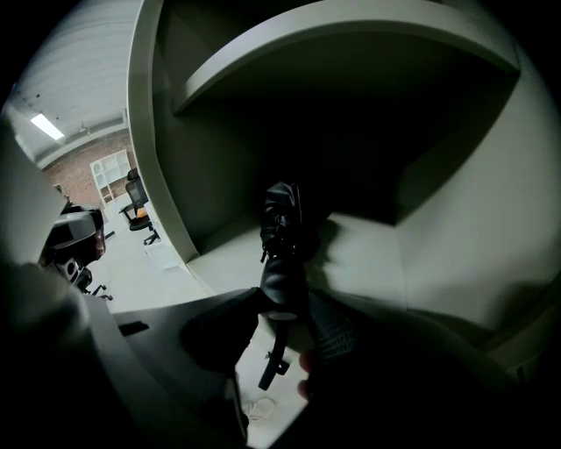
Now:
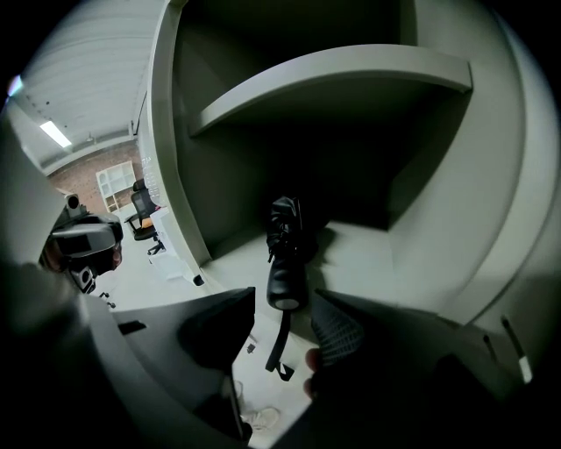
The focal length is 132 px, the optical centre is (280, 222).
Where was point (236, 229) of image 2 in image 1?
[228, 219]
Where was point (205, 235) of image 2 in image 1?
[190, 227]
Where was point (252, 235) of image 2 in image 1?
[244, 227]
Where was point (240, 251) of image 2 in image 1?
[231, 245]
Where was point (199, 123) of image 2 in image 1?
[183, 97]
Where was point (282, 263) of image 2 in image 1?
[277, 265]
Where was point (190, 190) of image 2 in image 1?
[173, 176]
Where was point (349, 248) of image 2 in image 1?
[354, 244]
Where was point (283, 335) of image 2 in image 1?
[278, 351]
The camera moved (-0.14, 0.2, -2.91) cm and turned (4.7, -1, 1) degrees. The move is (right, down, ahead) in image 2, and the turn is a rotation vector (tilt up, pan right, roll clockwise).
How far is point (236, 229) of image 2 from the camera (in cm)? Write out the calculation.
Match in image 1: (228, 219)
Lens distortion: small
Corrected for the turn = (228, 219) rotated by (-4.7, 1, -1) degrees = (231, 231)
Disparity in x = 231 − 236 = -5 px, too small to triangulate
Depth by eye ≈ 27.3 cm
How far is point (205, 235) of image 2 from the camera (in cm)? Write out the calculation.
Match in image 1: (190, 227)
Lens distortion: too large to triangulate
Depth by eye ≈ 21.7 cm
